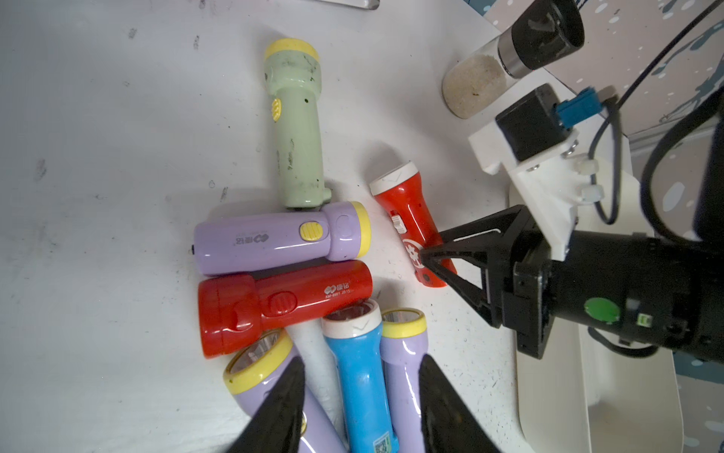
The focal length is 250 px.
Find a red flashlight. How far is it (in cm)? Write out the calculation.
Location: (245, 307)
Edges: (200, 321), (371, 279)
Size in pixels = sqrt((371 - 200)^2 + (321 - 279)^2) = 176 px
Real size ≈ 11.6 cm
Distance = focal length * real size / size in pixels = 250 * 11.6 / 176 = 16.5 cm
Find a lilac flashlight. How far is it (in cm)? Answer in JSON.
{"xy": [403, 346], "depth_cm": 20.4}
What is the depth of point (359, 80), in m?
0.273
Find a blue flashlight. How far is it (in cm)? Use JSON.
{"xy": [353, 326], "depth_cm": 18.1}
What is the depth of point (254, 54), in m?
0.223
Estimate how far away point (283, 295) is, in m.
0.168
